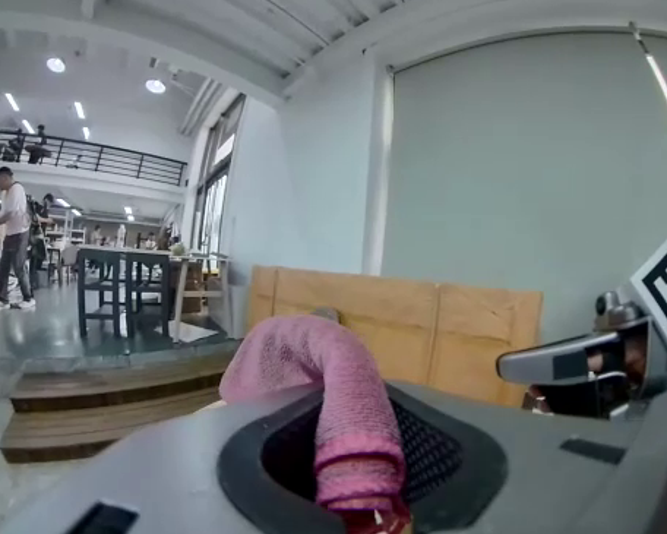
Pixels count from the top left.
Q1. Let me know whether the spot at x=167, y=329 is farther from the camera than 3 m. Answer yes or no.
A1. no

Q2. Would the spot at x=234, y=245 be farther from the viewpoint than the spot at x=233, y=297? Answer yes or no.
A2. yes

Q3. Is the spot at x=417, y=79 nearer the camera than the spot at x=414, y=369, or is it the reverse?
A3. the spot at x=414, y=369

